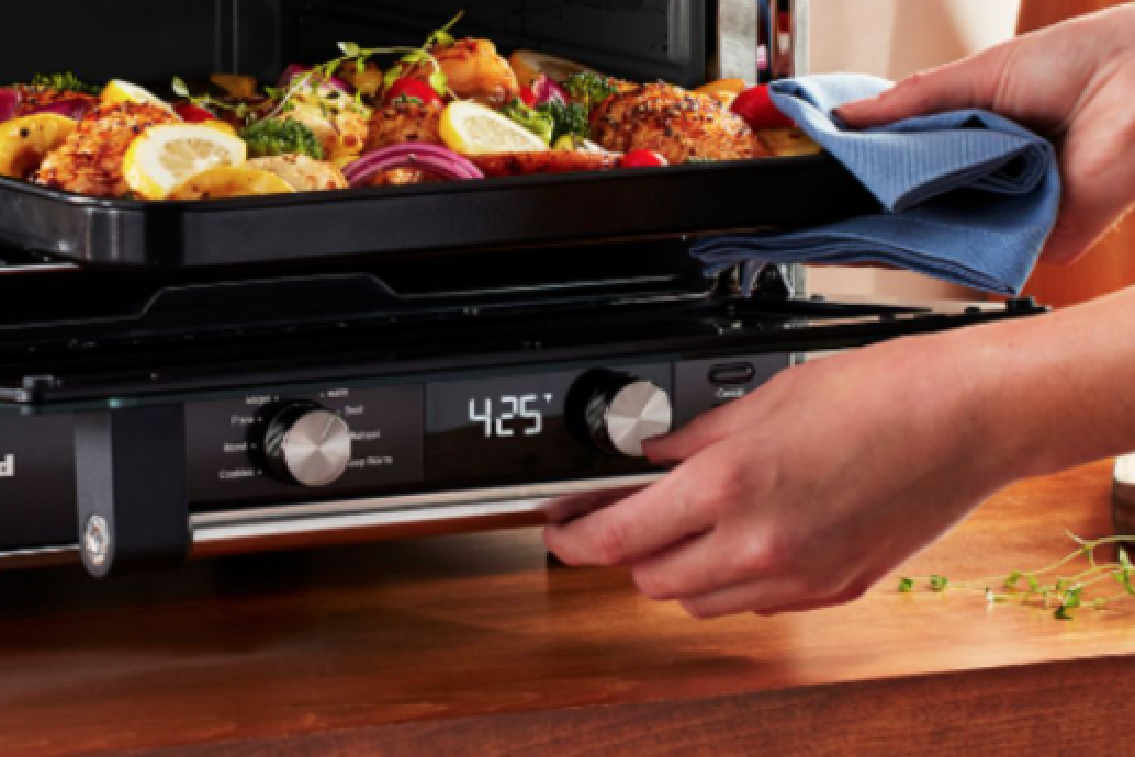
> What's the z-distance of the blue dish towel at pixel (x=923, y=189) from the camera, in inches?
60.3 in
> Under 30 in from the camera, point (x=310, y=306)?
No
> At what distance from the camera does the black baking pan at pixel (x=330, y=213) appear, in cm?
148.5 cm
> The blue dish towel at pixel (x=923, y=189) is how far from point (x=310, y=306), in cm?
19.4 cm
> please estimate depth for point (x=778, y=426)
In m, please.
1.512 m
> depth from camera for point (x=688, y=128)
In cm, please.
159.0 cm
